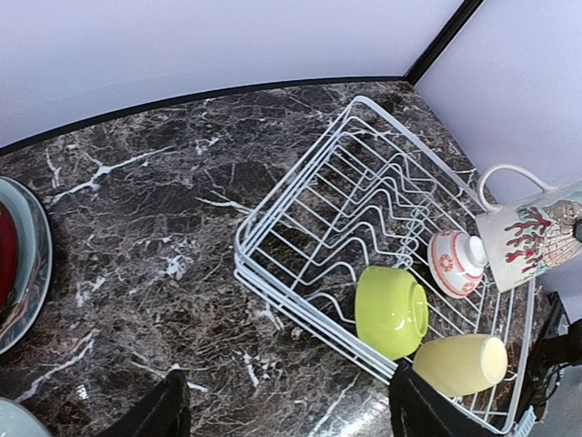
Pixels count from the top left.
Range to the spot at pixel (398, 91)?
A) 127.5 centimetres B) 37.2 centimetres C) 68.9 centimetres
C)
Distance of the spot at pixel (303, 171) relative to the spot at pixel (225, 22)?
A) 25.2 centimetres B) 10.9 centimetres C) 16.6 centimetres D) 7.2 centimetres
A)
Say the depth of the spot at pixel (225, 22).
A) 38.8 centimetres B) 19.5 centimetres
A)
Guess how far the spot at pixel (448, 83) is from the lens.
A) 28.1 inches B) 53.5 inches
A)
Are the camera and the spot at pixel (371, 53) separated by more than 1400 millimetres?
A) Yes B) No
B)
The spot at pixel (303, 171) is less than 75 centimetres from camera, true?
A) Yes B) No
A)
